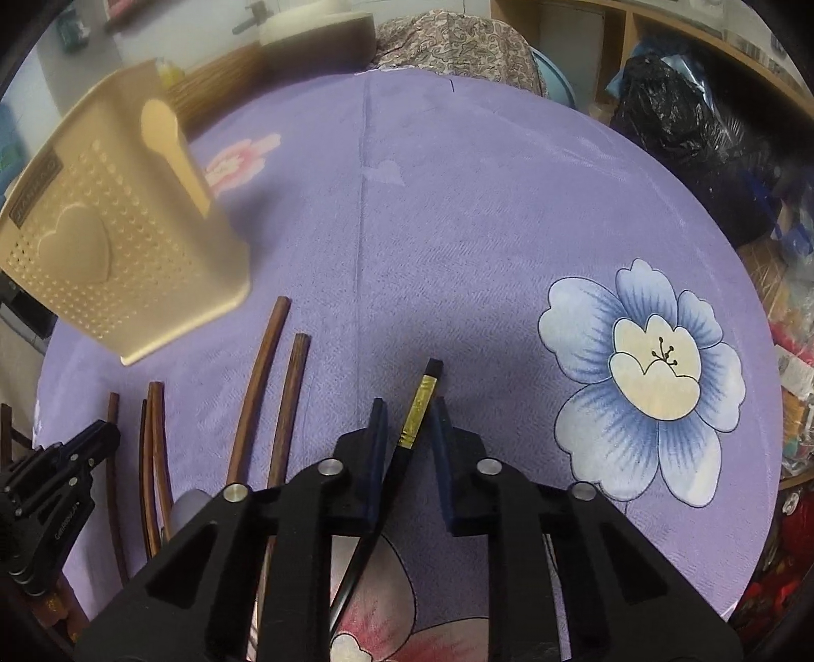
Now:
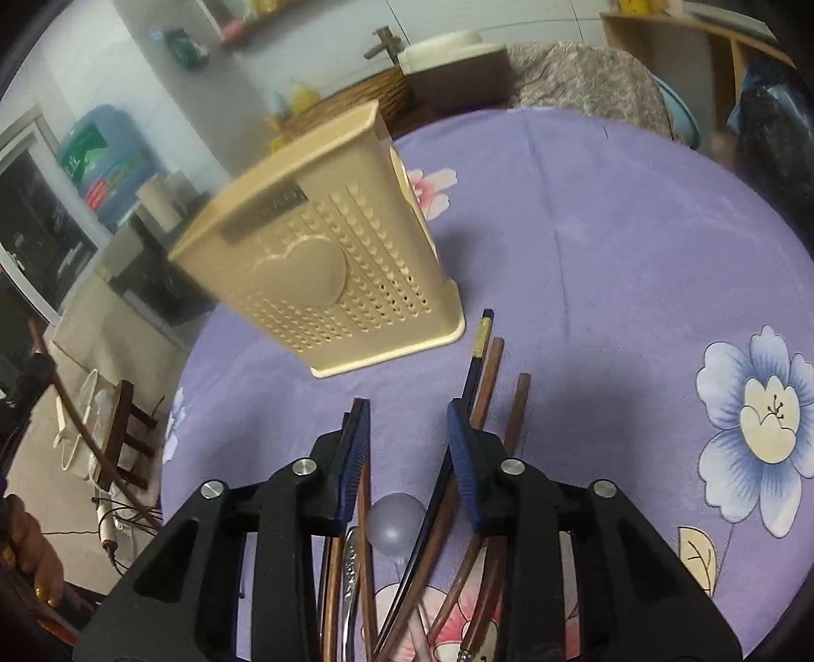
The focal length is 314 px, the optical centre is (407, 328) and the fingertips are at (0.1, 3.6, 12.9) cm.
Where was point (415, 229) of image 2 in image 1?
[167, 182]
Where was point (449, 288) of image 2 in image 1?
[231, 249]
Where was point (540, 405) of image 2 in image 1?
[325, 371]
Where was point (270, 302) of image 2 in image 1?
[58, 284]
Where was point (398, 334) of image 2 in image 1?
[178, 305]
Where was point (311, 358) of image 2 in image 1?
[114, 345]
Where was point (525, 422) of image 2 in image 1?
[308, 395]
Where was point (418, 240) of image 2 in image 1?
[172, 194]
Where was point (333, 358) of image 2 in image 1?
[133, 342]
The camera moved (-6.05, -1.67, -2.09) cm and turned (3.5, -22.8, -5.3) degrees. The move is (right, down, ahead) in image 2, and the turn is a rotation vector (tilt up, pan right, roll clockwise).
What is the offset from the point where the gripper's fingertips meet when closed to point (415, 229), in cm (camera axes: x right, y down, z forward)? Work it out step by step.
In image 1: (167, 182)
Lens distortion: too large to triangulate
Depth by eye ≈ 15.6 cm
Right of the camera ≈ 0.4 cm
Down from the camera ≈ -5.1 cm
From the fingertips = (right, down, depth) - fingertips = (0.4, -5.1, 15.6) - (0.1, 3.6, 12.9) = (0.3, -8.7, 2.7) cm
Would the fingertips close on that exact spot? no
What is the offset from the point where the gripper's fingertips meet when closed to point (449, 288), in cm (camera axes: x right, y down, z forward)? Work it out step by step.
In image 1: (231, 249)
Lens distortion: too large to triangulate
Depth by eye ≈ 22.4 cm
Right of the camera = (x - centre x) · depth / focal length = (449 - 407) · 22.4 / 314 = 3.0 cm
Down from the camera = (y - centre y) · depth / focal length = (288 - 328) · 22.4 / 314 = -2.9 cm
From the fingertips = (right, down, depth) - fingertips = (3.0, -2.9, 22.4) - (0.1, 3.6, 12.9) = (2.9, -6.5, 9.5) cm
Would the fingertips close on that exact spot? no
